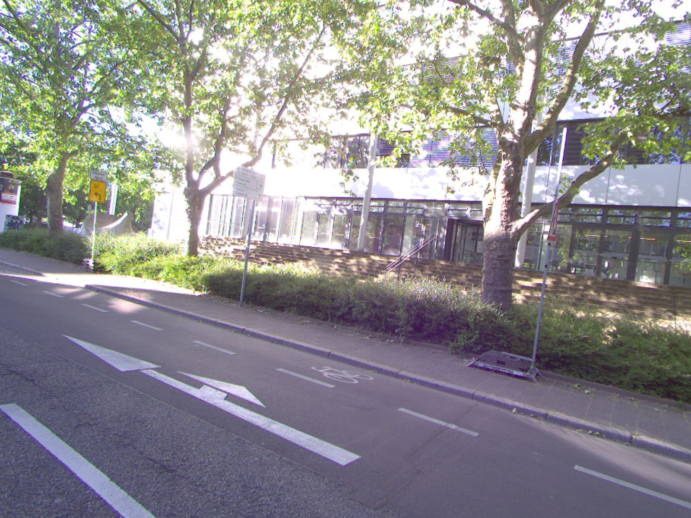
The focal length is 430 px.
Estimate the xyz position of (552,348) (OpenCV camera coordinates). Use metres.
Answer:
(3.68, 1.52, 7.31)

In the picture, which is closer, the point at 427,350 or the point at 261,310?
the point at 427,350

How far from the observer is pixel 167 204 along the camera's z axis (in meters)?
36.9

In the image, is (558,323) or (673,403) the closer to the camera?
(673,403)

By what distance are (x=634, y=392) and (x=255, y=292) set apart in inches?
347

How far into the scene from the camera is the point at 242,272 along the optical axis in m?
13.0

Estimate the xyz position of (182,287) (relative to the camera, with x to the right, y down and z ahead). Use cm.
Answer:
(-501, 85, 1342)

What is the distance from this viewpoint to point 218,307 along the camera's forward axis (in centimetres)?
1113

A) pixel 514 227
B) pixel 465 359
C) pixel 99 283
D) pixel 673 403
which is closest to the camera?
pixel 673 403

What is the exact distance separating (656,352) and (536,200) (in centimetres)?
1388

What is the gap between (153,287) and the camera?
13.2m

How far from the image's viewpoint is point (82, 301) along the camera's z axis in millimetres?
9998

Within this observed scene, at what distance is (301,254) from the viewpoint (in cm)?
2151

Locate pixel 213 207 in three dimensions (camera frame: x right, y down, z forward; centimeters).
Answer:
(-1024, -384, 3409)

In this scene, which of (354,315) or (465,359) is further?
(354,315)

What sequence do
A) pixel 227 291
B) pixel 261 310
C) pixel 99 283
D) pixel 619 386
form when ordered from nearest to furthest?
pixel 619 386, pixel 261 310, pixel 227 291, pixel 99 283

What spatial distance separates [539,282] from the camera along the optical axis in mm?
14919

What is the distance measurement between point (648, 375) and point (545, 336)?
1662 mm

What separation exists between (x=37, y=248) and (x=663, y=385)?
74.5 feet

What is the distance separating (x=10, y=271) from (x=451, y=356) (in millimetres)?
14475

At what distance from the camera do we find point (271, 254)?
21.8 meters

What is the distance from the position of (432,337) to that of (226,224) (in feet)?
90.5

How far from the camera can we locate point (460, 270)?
16738 millimetres
